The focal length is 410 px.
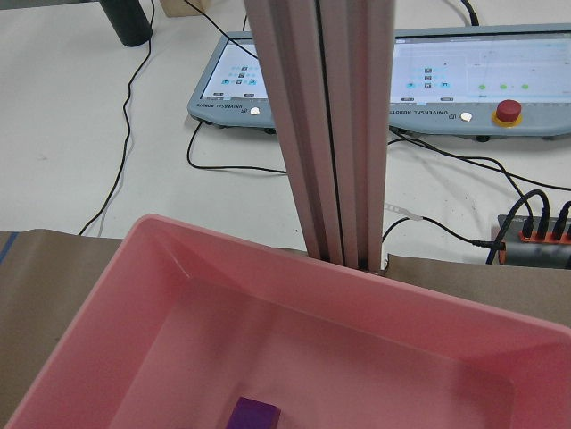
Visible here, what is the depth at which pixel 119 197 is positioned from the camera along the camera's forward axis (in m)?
0.643

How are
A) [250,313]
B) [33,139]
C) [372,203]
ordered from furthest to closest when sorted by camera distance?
[33,139] → [250,313] → [372,203]

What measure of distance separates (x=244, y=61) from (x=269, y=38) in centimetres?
58.3

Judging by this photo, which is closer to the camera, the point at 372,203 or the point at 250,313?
the point at 372,203

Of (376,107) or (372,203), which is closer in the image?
(376,107)

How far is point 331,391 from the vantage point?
33.5 cm

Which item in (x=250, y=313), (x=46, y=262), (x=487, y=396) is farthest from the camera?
(x=46, y=262)

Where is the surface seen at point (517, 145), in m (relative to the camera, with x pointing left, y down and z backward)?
(-0.318, -0.093, -0.567)

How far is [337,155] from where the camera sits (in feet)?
0.788

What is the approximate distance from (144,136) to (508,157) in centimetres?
56.9

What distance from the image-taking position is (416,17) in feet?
2.490

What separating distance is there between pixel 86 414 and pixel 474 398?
30.1 centimetres

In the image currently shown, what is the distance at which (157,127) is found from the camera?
2.355 feet

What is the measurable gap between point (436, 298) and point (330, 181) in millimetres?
101

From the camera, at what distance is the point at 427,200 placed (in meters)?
0.545

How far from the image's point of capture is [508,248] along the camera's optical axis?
1.495ft

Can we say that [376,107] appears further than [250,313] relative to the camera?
No

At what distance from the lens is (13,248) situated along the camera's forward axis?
18.73 inches

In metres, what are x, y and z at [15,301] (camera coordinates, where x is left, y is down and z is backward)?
(0.287, 0.094, -0.436)

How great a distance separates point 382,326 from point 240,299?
0.443 feet

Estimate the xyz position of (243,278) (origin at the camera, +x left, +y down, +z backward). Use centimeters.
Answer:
(3.9, 5.8, -36.8)

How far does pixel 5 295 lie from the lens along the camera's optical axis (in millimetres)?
442

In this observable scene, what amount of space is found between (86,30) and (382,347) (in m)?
0.963
